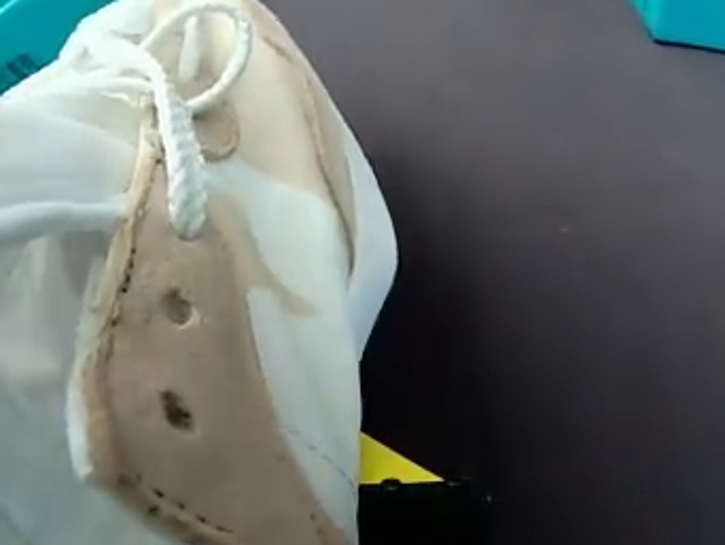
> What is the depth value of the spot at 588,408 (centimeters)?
15.7 cm.
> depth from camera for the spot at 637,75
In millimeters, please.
217 mm.
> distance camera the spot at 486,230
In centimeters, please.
20.0 cm.
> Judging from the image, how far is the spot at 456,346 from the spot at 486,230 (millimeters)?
56 mm.
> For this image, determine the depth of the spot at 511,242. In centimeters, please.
19.4 cm.
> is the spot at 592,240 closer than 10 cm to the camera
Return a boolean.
False
